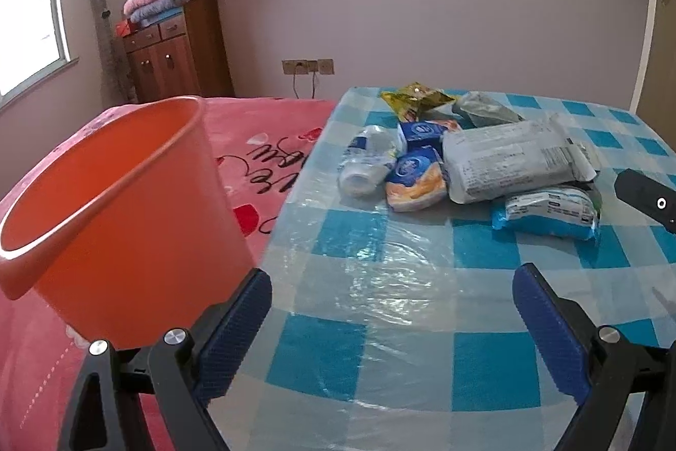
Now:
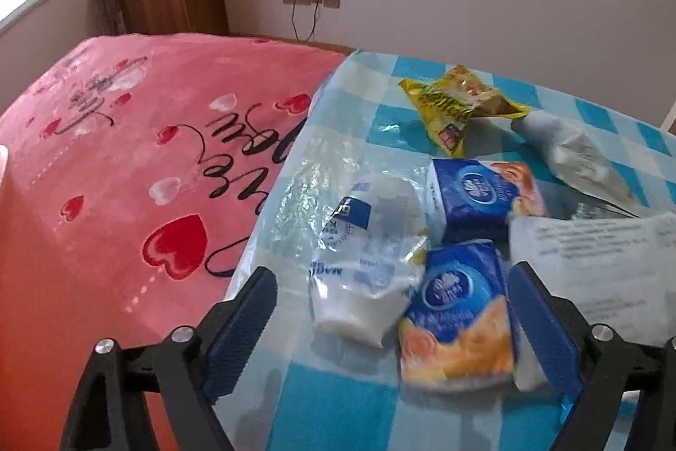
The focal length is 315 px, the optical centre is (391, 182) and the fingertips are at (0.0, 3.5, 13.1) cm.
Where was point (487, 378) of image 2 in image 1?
[433, 193]
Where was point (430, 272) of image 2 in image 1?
[400, 161]
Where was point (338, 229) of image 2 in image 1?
[350, 152]
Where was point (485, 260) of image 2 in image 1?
[427, 152]
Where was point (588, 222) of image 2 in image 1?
[483, 128]
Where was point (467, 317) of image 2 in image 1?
[419, 174]
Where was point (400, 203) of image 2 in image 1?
[382, 136]
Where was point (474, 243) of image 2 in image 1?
[422, 148]
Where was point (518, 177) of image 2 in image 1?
[448, 124]
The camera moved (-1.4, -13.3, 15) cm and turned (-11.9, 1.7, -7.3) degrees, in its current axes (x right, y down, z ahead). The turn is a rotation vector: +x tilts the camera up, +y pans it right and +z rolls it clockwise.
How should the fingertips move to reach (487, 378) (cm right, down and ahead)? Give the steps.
Match in image 1: (433, 193)
Lens distortion: too large to triangulate
Depth by eye ≈ 12.3 cm
Right of the camera ≈ 4.6 cm
Down from the camera ≈ 9.3 cm
Offset = (right, down, depth) - fingertips = (4.6, 9.3, 12.3) - (0.0, 3.5, 13.1) = (4.6, 5.8, -0.8) cm
Would the fingertips close on that exact spot? no
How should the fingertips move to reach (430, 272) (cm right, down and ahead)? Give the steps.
Match in image 1: (400, 161)
Lens distortion: small
Without the rotation = (400, 161) rotated by (11.9, -1.7, 7.3) degrees = (398, 94)
Shift in y = 94 - 272 = -178 px
Pixels from centre = 94 - 182 = -88 px
Depth = (focal length * move down - pixels from centre * move ahead) / shift = (315 * (-13.3) - (-88) * 15) / (-178) = (-4189.5 - (-1320)) / (-178) = -2869.5 / (-178) = 16.1 cm
Right of the camera = (x - centre x) * depth / focal length = (430 - 391) * 16.1 / 315 = 2.0 cm
Down from the camera = (y - centre y) * depth / focal length = (272 - 182) * 16.1 / 315 = 4.6 cm
Offset = (right, down, depth) - fingertips = (2.0, 4.6, 16.1) - (0.0, 3.5, 13.1) = (2.0, 1.1, 3.0) cm
Would the fingertips close on that exact spot? no
